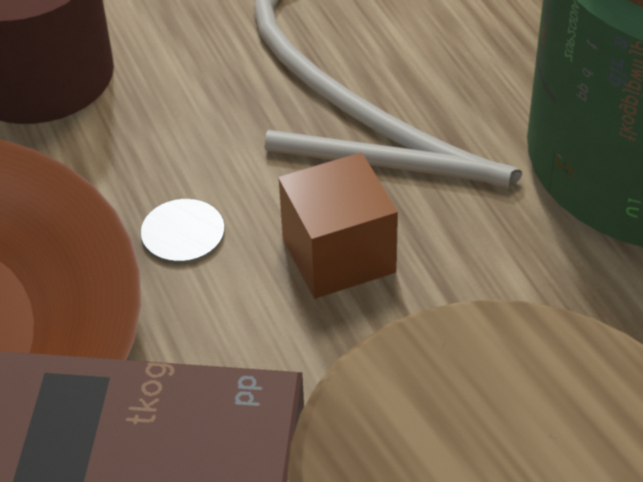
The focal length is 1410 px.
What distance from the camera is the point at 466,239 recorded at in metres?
0.410

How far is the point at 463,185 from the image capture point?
0.425 metres

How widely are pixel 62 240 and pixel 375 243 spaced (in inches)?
3.49

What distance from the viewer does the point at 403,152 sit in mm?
426

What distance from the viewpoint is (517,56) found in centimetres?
46.4

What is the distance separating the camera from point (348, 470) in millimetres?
188

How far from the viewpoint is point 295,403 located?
25.8cm

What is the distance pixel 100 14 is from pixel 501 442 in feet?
0.938

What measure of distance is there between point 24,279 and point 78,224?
22mm

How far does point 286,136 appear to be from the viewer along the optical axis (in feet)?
1.416

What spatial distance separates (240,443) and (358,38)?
24.5 centimetres

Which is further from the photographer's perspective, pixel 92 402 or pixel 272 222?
pixel 272 222

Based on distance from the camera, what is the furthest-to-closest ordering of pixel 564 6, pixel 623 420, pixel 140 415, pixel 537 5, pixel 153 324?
pixel 537 5
pixel 153 324
pixel 564 6
pixel 140 415
pixel 623 420

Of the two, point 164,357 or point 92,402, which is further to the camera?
point 164,357

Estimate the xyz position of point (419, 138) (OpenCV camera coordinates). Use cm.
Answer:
(3.0, -3.1, 43.0)

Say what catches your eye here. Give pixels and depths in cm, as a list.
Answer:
- coin (182, 231): 41.2 cm

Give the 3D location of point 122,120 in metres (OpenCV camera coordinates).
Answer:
(-0.063, -0.038, 0.448)

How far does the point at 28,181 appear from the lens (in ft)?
1.345
